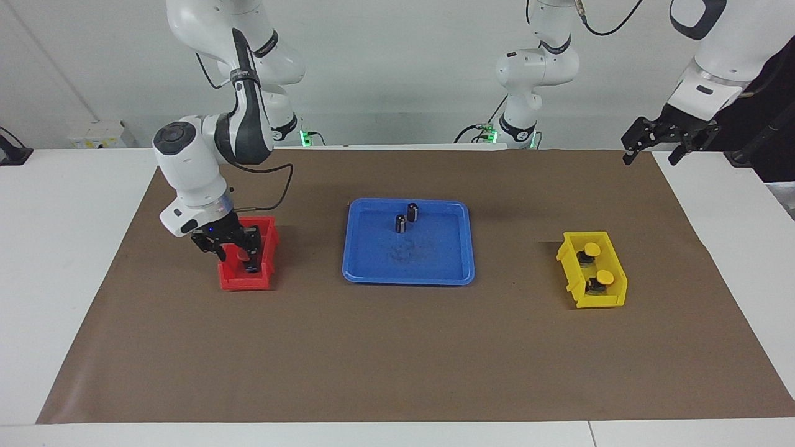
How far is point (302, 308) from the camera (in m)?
0.920
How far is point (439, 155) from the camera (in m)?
1.232
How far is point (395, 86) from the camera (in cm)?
177.4
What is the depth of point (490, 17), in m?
1.529
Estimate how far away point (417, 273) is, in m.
0.980
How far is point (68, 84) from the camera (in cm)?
168.0
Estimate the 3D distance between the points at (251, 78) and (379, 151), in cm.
55.9
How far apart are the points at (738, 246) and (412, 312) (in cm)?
93.1
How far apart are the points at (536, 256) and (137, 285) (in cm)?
102.0
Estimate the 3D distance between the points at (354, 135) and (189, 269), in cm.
121.9
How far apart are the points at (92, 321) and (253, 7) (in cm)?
84.5
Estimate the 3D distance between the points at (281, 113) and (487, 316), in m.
0.885
